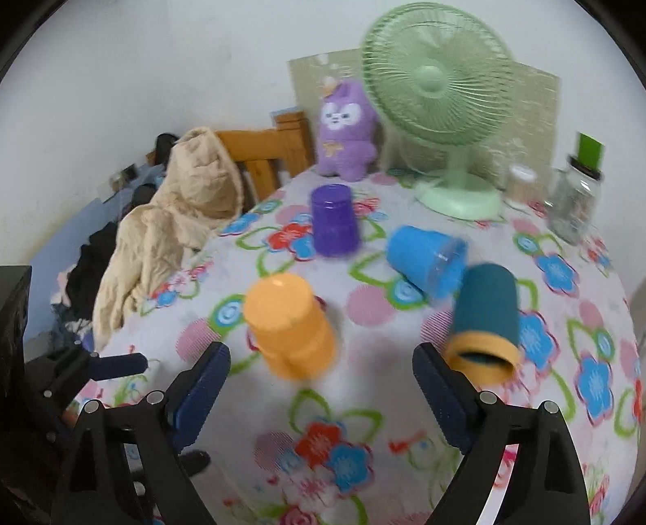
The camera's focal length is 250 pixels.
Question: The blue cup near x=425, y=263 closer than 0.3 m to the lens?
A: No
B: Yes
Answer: B

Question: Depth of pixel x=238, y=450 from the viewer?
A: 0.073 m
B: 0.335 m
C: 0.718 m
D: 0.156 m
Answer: D

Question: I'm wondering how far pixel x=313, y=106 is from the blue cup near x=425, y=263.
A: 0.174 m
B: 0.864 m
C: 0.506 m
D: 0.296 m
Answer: C

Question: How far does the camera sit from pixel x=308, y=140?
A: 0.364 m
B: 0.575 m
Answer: B

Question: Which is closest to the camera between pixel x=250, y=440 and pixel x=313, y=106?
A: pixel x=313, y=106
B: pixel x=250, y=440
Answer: B

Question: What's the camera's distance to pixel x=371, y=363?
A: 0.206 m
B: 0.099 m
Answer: A

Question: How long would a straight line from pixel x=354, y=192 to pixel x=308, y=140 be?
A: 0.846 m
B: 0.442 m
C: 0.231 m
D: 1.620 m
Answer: C

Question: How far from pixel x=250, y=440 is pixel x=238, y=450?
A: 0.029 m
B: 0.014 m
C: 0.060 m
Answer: B

